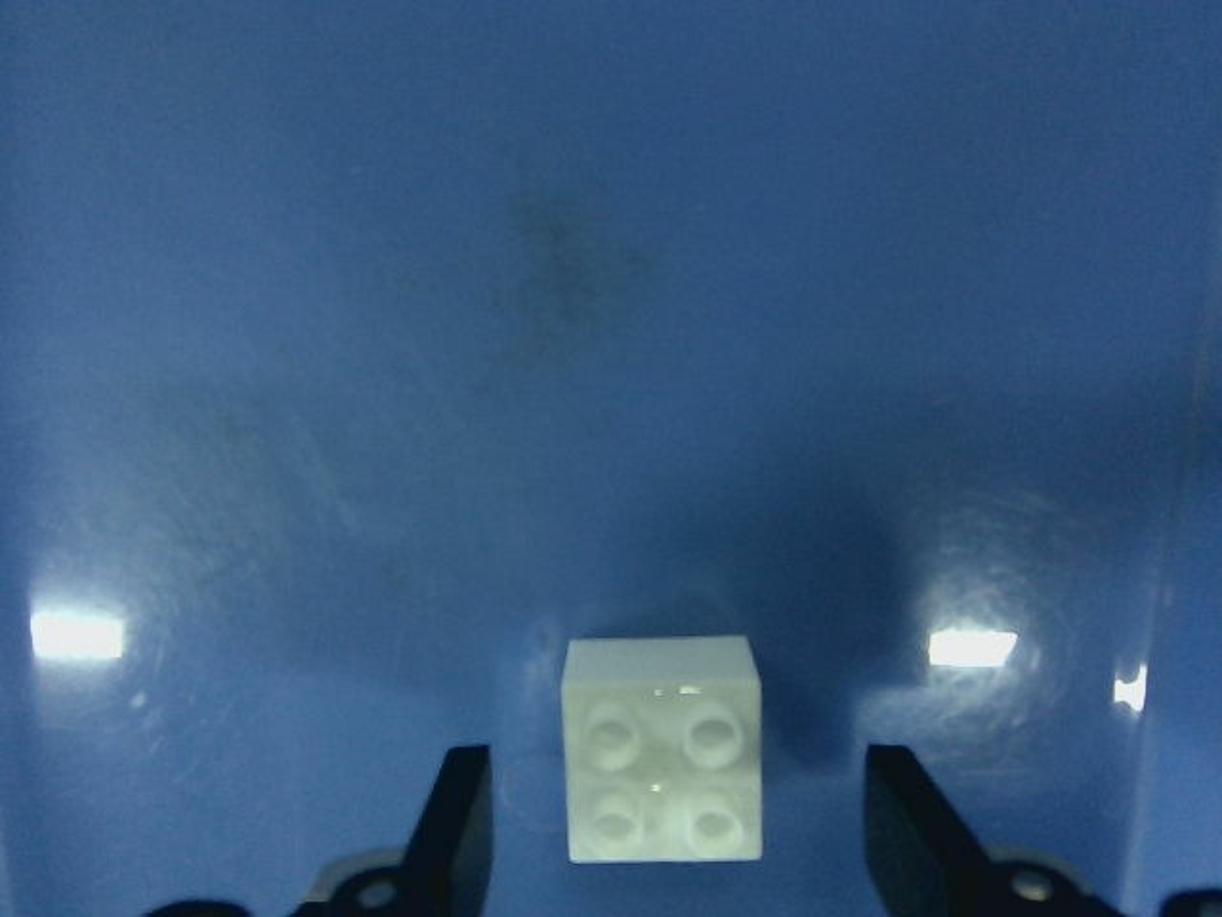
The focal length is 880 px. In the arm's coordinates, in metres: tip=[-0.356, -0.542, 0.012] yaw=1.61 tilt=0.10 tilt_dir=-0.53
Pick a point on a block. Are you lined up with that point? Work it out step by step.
Block: pixel (659, 711)
Going straight down, the gripper lands at: (684, 778)
Gap right in the image ≈ -0.004 m
Gap up in the image ≈ 0.017 m
Image right, in the arm's axes = (cos(yaw), sin(yaw)) = (cos(1.61), sin(1.61)) = (-0.039, 0.999)
Image up, in the arm's axes = (-sin(yaw), cos(yaw)) = (-0.999, -0.039)
Move = gap right × image right + gap up × image up = -0.004 × (-0.039, 0.999) + 0.017 × (-0.999, -0.039) = (-0.017, -0.005) m
New position = tip + move = (-0.356, -0.542) + (-0.017, -0.005) = (-0.373, -0.547) m
Length of the move = √((-0.017)² + (-0.005)²) = 0.018 m
Lined up (within 0.02 m)? 0.018 < 0.02, so yes
